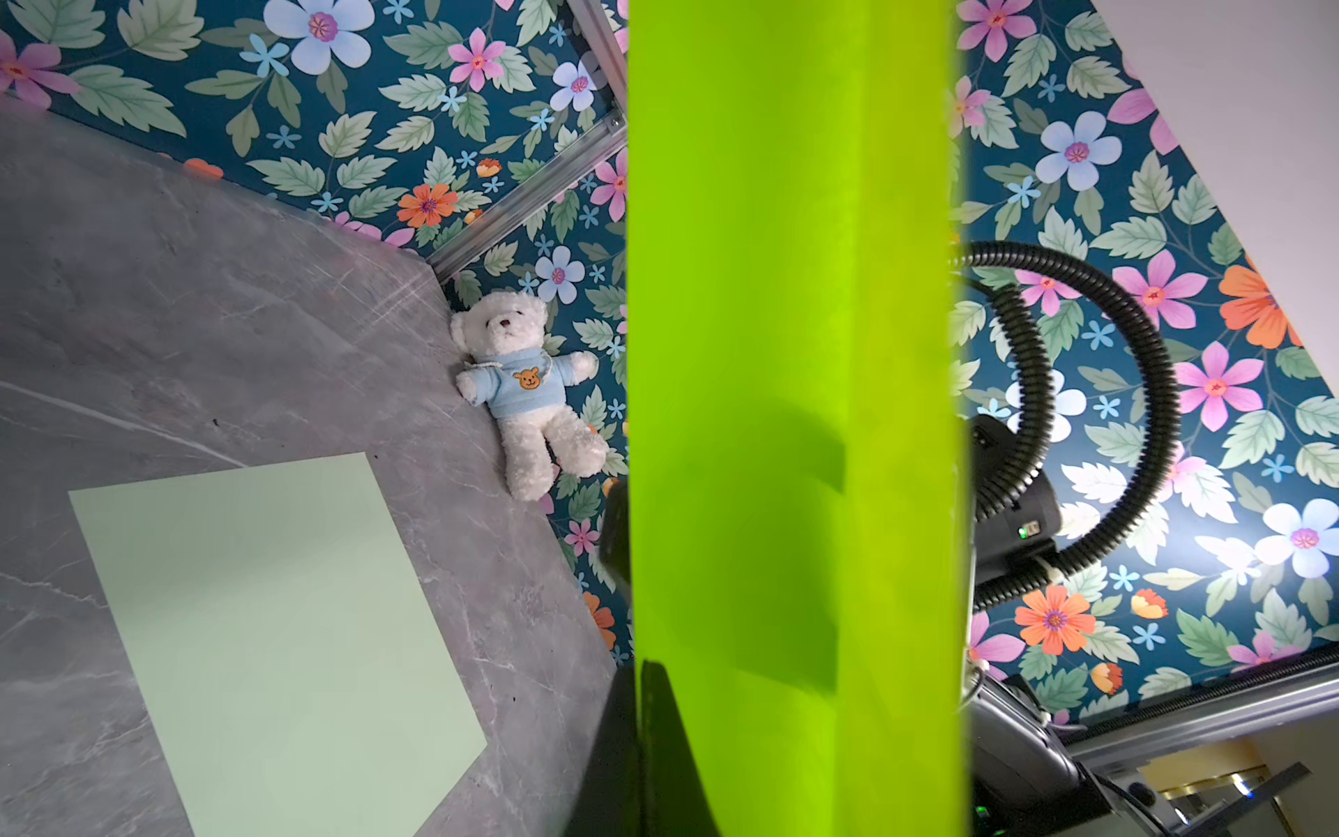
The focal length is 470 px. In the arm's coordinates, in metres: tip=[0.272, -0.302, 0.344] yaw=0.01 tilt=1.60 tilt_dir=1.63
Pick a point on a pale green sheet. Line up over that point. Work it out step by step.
Pale green sheet: pixel (275, 637)
Spot straight below the gripper: below the image
Gap right in the image ≈ 0.011 m
Gap up in the image ≈ 0.191 m
Image right, in the arm's axes = (cos(yaw), sin(yaw)) = (cos(0.01), sin(0.01)) = (1.000, 0.010)
Image up, in the arm's axes = (-sin(yaw), cos(yaw)) = (-0.010, 1.000)
Move = gap right × image right + gap up × image up = 0.011 × (1.000, 0.010) + 0.191 × (-0.010, 1.000) = (0.009, 0.191) m
Target = tip + move = (0.272, -0.302) + (0.009, 0.191) = (0.281, -0.111) m
Length of the move = √(0.009² + 0.191²) = 0.191 m
Lined up already (within 0.02 m)? 0.191 ≥ 0.02, so no
